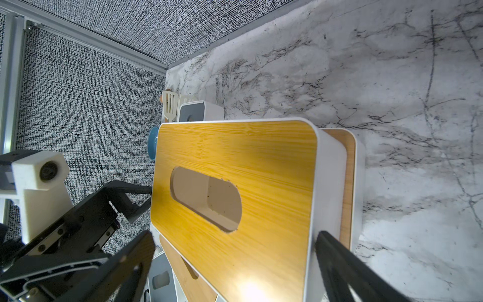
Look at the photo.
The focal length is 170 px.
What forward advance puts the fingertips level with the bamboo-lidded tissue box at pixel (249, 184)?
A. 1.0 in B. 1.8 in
A
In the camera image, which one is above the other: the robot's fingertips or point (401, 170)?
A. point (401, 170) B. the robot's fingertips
A
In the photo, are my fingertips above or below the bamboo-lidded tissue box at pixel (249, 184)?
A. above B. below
B
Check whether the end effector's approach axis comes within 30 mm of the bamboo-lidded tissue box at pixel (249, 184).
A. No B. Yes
B
